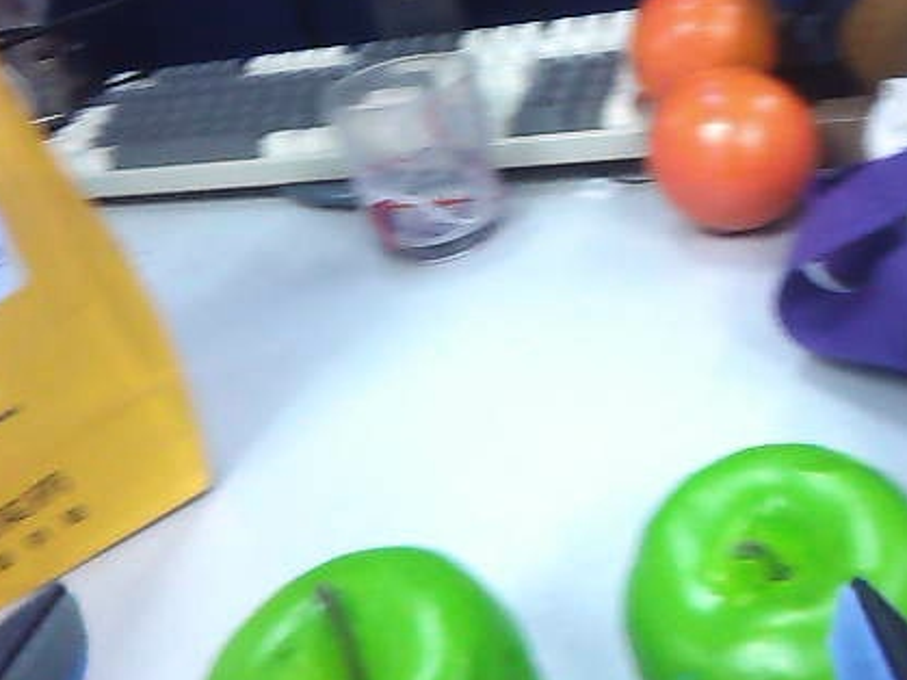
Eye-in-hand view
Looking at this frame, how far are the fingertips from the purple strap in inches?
10.6 inches.
